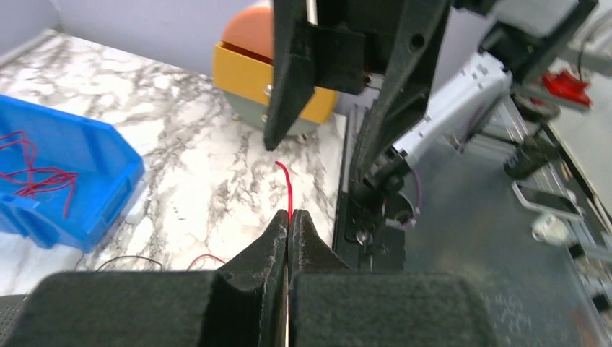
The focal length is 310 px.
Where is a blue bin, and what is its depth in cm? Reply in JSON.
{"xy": [79, 142], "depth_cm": 46.1}
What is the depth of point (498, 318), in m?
0.52
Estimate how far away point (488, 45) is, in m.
0.46
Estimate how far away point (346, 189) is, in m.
0.62
